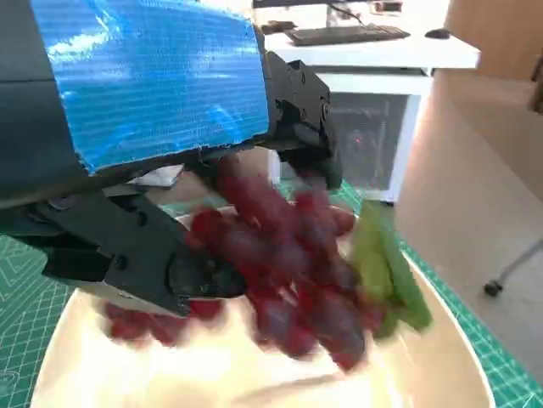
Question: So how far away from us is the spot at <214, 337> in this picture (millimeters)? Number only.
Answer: 254

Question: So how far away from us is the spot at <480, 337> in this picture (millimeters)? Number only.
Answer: 247

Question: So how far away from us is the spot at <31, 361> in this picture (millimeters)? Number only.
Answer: 241

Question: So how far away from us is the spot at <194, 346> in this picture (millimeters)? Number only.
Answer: 247

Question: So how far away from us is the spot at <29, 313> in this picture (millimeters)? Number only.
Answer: 279

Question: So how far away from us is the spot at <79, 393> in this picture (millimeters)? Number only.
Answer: 185

